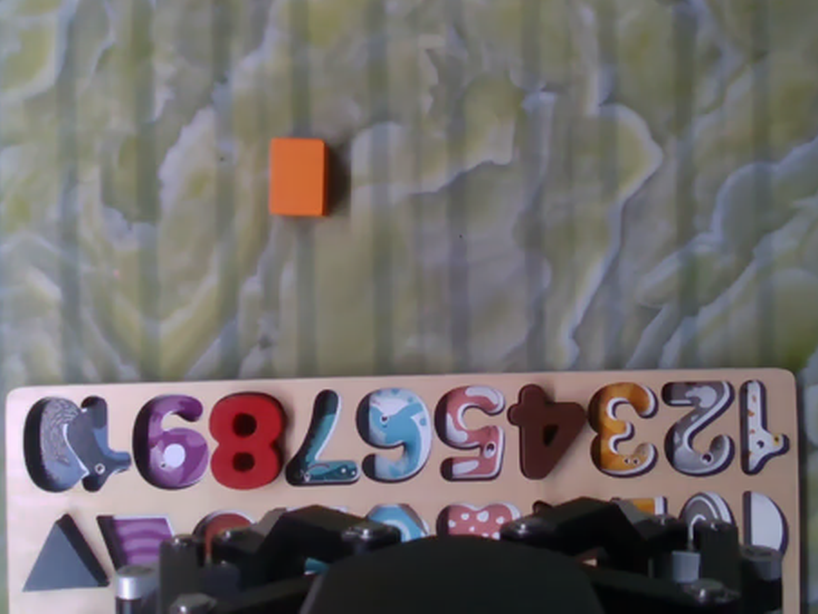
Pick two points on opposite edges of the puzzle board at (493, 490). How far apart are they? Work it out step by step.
True size ≈ 40.4 cm
Opposite edges: (8, 492), (799, 490)
Apparent size = √((799 - 8)² + (492 - 490)²) = 791 px
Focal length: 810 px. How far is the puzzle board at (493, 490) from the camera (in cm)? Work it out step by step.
Distance from the camera = focal length × true size / apparent size = 810 × 40.4 / 791 = 41.4 cm
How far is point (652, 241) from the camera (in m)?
0.429
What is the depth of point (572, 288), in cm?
42.8
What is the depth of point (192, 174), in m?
0.425
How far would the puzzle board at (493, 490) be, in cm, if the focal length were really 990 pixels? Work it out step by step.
Distance from the camera = focal length × true size / apparent size = 990 × 40.4 / 791 = 50.6 cm
